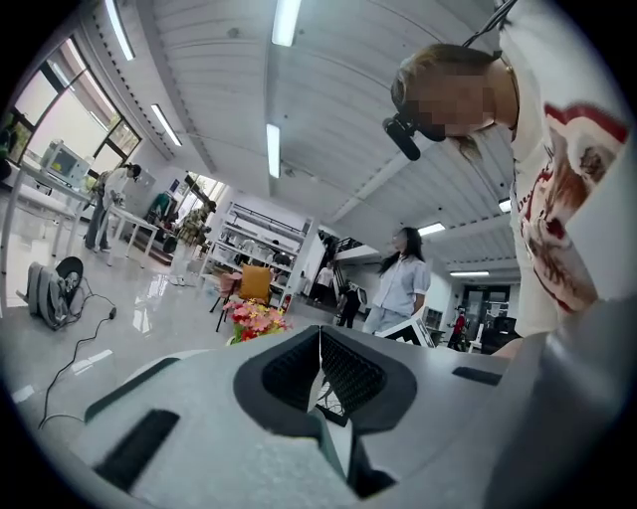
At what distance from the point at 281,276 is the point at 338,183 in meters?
2.494

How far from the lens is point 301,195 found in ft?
12.416

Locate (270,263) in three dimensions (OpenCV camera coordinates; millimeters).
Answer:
(-1135, 223, 3364)

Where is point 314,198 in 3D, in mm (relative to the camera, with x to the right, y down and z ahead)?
(-139, -1436, 3704)

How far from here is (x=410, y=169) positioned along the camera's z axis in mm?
1876

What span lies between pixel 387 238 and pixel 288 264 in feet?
9.832

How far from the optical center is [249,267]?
1.861 meters

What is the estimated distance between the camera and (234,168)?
129.93 inches

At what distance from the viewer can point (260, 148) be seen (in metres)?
2.448

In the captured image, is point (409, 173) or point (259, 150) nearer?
point (409, 173)

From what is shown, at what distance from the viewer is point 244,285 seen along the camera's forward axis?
5.578 ft

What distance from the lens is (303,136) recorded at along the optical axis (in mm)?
1994

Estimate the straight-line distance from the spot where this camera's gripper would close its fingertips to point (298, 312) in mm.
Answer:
4264

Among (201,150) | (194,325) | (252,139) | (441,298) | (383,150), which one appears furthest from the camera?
(441,298)

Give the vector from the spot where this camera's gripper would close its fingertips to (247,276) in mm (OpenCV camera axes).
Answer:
(-915, 232, 1665)

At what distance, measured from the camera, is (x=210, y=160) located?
3147 millimetres

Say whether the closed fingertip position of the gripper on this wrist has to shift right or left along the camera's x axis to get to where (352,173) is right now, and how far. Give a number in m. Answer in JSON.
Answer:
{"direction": "right", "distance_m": 0.585}

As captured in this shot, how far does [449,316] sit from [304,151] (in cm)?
659.2

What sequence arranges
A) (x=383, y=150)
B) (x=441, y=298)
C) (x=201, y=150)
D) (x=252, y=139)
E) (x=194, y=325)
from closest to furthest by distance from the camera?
(x=194, y=325) → (x=383, y=150) → (x=252, y=139) → (x=201, y=150) → (x=441, y=298)

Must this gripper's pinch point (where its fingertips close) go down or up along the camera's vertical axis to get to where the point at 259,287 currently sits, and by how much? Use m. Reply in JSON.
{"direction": "down", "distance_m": 0.372}

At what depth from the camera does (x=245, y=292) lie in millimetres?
1673

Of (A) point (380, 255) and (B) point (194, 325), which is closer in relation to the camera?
(B) point (194, 325)

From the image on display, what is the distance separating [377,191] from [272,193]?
2853mm

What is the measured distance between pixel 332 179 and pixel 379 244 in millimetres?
2795

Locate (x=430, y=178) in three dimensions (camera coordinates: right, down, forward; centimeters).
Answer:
(169.5, -116.4, 184.7)

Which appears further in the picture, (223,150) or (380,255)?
(380,255)

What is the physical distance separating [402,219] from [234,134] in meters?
3.926
